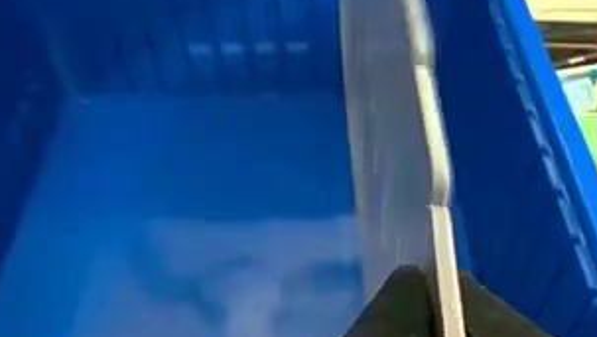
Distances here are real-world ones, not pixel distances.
1. What distance is there between the point at 532,221 and the point at 261,237? Reply in plain English.
The real-world distance between the point at 532,221 and the point at 261,237 is approximately 24.2 centimetres.
2. Which one is closer to the lens, the point at 532,221 or the point at 101,200, in this image? Reply in plain English.
The point at 532,221 and the point at 101,200 differ in depth, and the closer of them is the point at 532,221.
3. What's the distance from my viewpoint to the point at 261,237? Reply in plain English.
The distance from the camera to the point at 261,237 is 54.1 centimetres.
4. How distant is the point at 48,245 from the point at 105,251? Reply in plain English.
The point at 105,251 and the point at 48,245 sit about 5.0 centimetres from each other.
5. At what distance from the camera does the point at 48,245 appear? Reply in plain English.
From where the picture was taken, the point at 48,245 is about 55.3 centimetres away.
6. Between the point at 97,196 and the point at 111,304, which is nearer the lens? Reply in plain English.
From the camera's viewpoint, the closer of the point at 111,304 and the point at 97,196 is the point at 111,304.
7. Report the depth value at the point at 105,251. Reply in plain English.
From the viewpoint of this photo, the point at 105,251 is 54.3 centimetres away.
